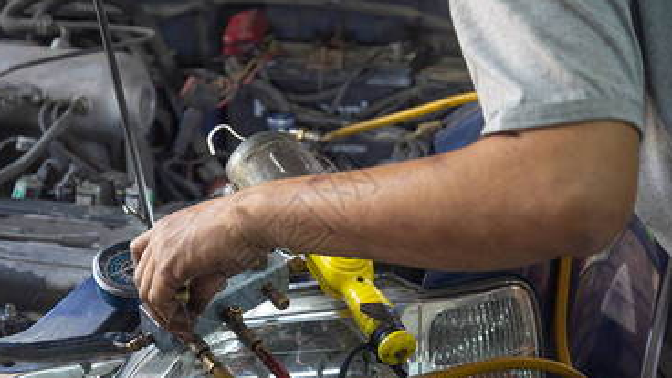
Input: Can you tell how much farther the camera is from the black hose located at (31, 152) than from the yellow handheld tool located at (324, 267), in metres?
Output: The extra depth of the black hose located at (31, 152) over the yellow handheld tool located at (324, 267) is 0.60 meters.
Input: How much distance separates the camera from the yellow hose located at (400, 115), in metres?
Output: The z-distance from the camera to the yellow hose located at (400, 115) is 1.71 meters.
Input: Of the two, the brass fitting located at (245, 333) and the spot at (424, 53), which one is farther back?
Output: Depth comparison of the brass fitting located at (245, 333) and the spot at (424, 53): the farther is the spot at (424, 53).
Input: Who is nearer to the camera, the spot at (315, 39) or the spot at (514, 2)?
Output: From the camera's viewpoint, the closer of the spot at (315, 39) and the spot at (514, 2) is the spot at (514, 2).
